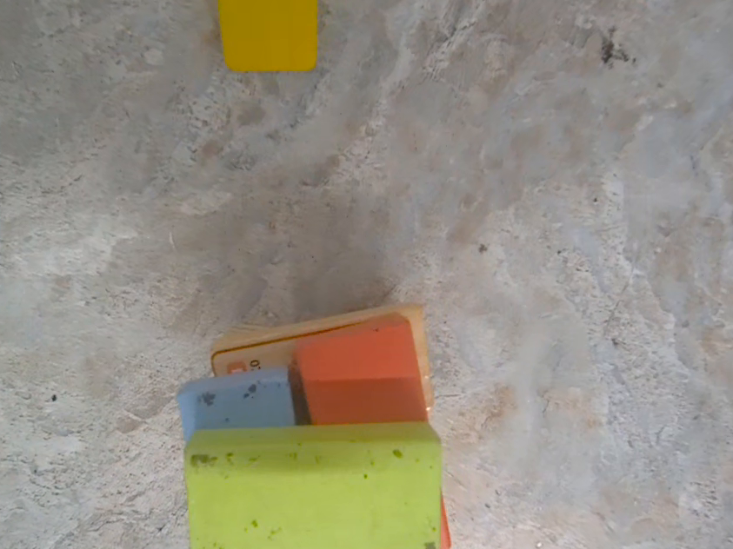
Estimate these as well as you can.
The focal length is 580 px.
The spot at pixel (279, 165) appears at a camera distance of 20.0 cm.
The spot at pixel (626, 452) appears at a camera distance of 21.9 cm.
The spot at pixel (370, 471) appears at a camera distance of 13.4 cm.
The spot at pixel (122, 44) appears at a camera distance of 19.3 cm.
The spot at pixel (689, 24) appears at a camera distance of 21.5 cm.
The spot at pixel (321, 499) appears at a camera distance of 13.3 cm.
